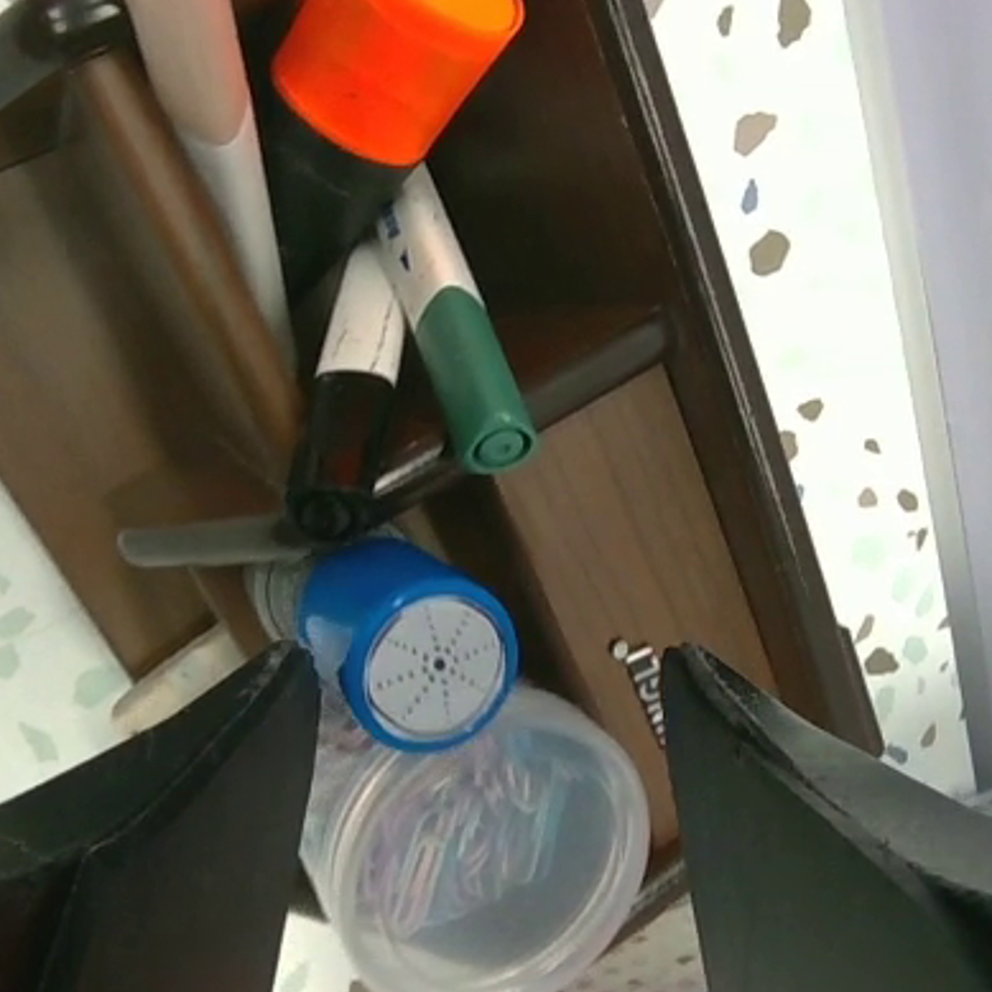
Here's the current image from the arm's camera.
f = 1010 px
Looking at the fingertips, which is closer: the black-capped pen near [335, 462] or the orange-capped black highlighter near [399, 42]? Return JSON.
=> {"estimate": "black-capped pen"}
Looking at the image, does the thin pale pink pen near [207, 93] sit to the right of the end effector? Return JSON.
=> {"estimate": false}
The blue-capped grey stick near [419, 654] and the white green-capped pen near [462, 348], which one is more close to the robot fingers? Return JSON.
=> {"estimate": "blue-capped grey stick"}
